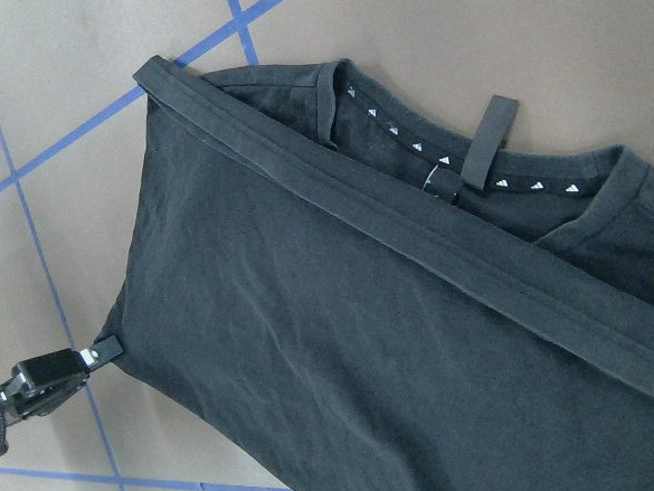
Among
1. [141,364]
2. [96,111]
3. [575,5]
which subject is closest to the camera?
[575,5]

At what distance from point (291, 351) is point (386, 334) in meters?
0.091

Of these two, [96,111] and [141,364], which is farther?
[141,364]

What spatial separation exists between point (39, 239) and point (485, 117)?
0.536m

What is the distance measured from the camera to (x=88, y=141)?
51.7 centimetres

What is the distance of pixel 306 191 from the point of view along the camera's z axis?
1.259ft

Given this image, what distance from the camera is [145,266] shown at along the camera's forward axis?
50.5 cm

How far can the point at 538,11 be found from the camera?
280mm

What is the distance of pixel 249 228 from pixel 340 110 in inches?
4.98

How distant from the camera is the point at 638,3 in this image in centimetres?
25.4

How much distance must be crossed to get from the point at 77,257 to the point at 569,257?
1.642 ft

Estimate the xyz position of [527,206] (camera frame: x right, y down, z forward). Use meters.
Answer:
(0.118, -0.023, 0.306)

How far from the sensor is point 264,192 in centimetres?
40.7

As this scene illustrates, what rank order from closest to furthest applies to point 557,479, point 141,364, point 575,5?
point 575,5 < point 557,479 < point 141,364

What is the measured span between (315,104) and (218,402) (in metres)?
0.290

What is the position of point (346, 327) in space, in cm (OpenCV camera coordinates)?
(1.4, 6.2, 39.1)

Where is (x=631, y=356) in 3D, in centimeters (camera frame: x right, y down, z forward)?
(16.8, 6.1, 28.7)

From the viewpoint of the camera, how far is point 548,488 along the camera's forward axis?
331mm

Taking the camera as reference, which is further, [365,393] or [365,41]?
[365,393]

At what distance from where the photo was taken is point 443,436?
0.366 metres

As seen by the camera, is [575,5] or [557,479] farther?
[557,479]

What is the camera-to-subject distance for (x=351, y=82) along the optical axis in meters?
0.344

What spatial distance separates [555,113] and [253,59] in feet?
0.719
